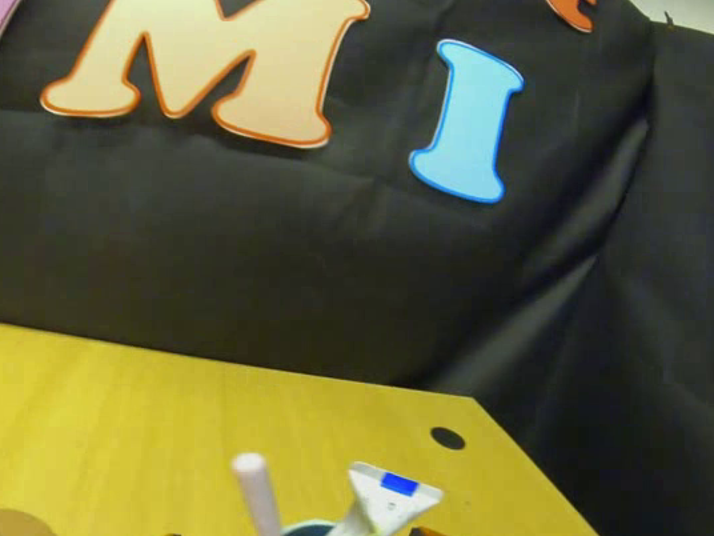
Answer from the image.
**Question:** Which one is more distant from the lens: the pink toothbrush at (264, 519) or pixel (424, 403)?
**Answer:** Pixel (424, 403).

**Question:** What depth would a depth sensor at the camera report for the white toothpaste tube at (377, 515)?
**Answer:** 16.9 cm.

**Question:** For this image, determine the depth of pixel (397, 136).
**Answer:** 55.8 cm.

**Question:** the depth at pixel (540, 434)?
**Answer:** 71.6 cm.

**Question:** Let me know the depth of pixel (570, 248).
**Answer:** 69.1 cm.

**Question:** Depth of pixel (449, 440) from the viewer?
**Answer:** 54.0 cm.

**Question:** Would you say pixel (165, 338) lies more than 110 cm from where the camera is? Write 1 for yes and 0 for no.
**Answer:** 0

